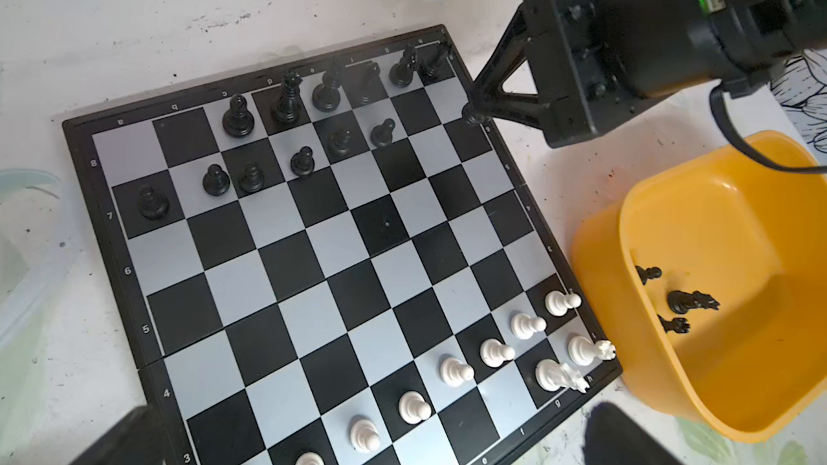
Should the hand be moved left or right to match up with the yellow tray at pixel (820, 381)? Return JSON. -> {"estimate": "right"}
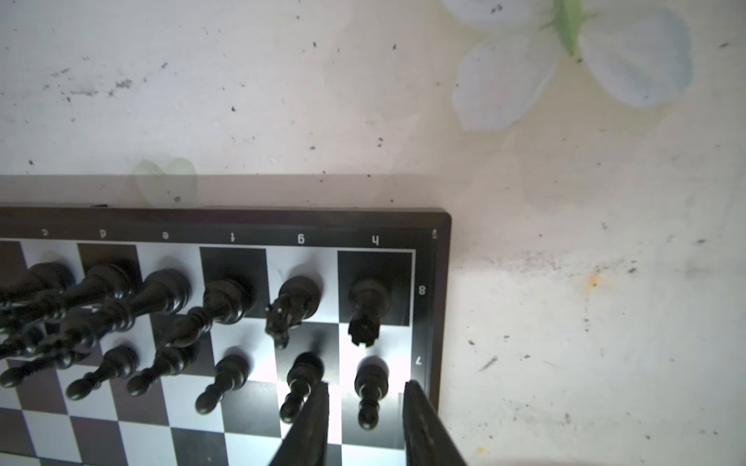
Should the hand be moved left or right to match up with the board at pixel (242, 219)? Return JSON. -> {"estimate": "left"}
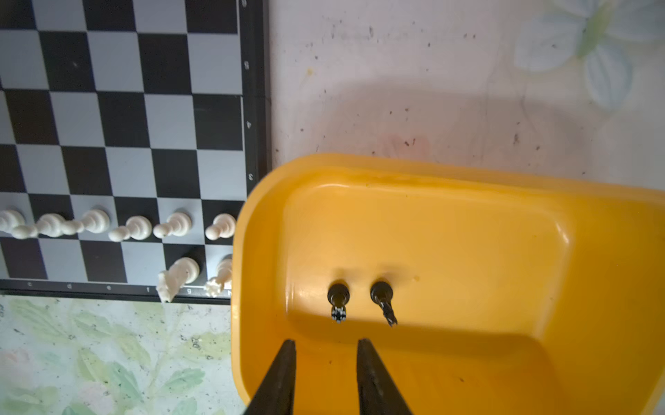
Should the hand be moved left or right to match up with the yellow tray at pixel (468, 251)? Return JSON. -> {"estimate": "right"}
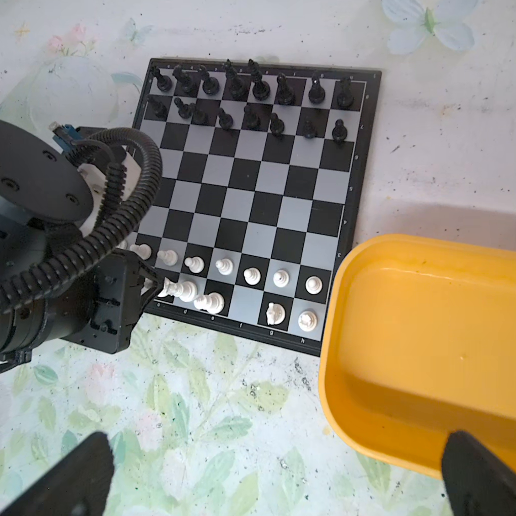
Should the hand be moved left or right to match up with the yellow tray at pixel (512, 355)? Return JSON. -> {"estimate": "right"}
